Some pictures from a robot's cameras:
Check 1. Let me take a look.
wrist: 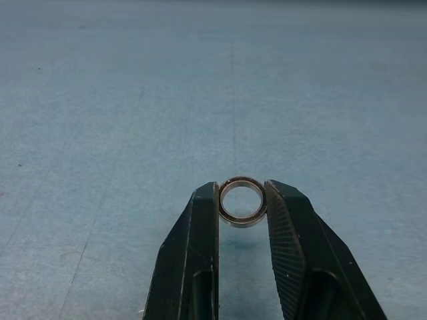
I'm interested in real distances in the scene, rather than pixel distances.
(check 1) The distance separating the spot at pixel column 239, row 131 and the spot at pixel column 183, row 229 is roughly 11.5 cm.
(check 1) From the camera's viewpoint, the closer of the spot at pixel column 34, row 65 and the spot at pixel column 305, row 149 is the spot at pixel column 305, row 149.
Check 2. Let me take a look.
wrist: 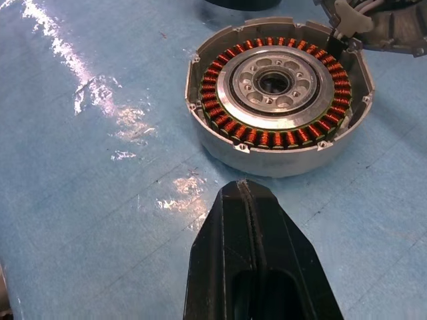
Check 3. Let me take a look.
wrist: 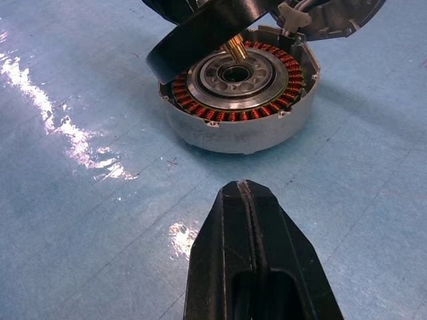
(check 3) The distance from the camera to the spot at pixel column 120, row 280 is 12.8 cm.
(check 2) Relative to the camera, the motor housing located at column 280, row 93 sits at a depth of 14.1 cm.
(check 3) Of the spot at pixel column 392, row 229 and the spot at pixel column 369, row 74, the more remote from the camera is the spot at pixel column 369, row 74.
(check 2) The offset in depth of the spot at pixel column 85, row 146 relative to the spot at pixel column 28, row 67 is -4.3 cm.
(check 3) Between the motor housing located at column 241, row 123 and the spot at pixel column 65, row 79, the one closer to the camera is the motor housing located at column 241, row 123.
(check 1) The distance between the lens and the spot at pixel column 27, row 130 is 17.2 cm.
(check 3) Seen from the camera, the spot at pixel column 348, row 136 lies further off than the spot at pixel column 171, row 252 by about 2.8 cm.
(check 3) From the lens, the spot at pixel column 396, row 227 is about 13.0 cm away.
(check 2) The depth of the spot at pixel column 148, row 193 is 15.2 cm.
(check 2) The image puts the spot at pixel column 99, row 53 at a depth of 21.3 cm.
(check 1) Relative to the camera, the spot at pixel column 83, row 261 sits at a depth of 11.7 cm.
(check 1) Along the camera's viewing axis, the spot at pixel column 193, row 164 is 15.6 cm out.
